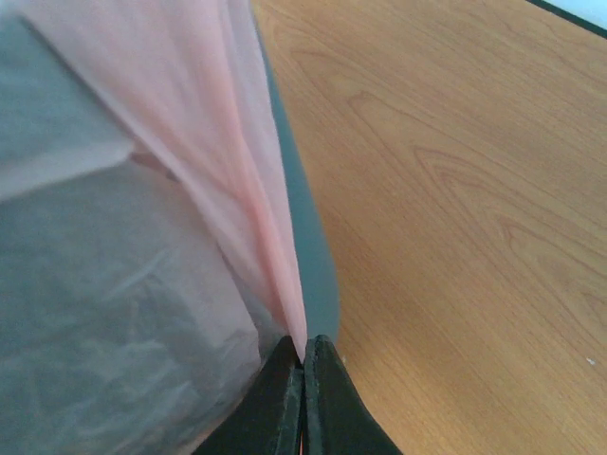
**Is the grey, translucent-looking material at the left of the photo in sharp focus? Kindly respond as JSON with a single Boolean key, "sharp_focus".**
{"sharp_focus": false}

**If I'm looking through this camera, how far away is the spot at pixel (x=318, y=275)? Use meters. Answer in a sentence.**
The camera is 0.295 m from the spot at pixel (x=318, y=275).

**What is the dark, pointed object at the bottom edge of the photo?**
It appears to be the black fingers of the gripper.

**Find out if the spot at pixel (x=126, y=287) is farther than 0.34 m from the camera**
no

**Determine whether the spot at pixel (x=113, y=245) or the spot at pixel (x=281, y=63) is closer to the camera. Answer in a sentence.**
That's the spot at pixel (x=113, y=245).

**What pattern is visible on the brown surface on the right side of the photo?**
The brown surface displays a wood-grain pattern of curved, flowing lines.

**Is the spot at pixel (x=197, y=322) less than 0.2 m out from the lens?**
no

